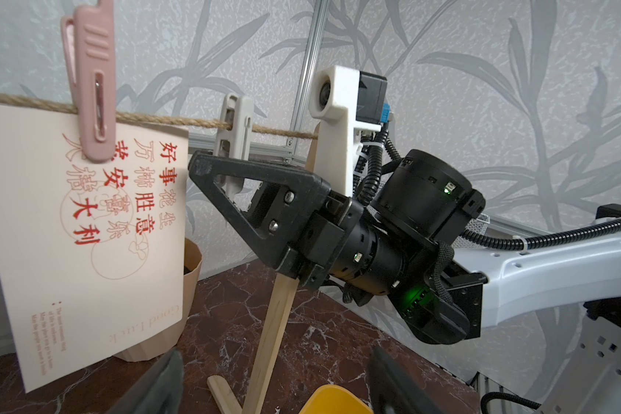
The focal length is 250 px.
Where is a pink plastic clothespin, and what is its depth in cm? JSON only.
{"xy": [91, 84], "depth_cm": 11.4}
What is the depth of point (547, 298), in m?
0.230
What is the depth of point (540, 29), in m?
0.516
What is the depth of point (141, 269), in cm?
16.5
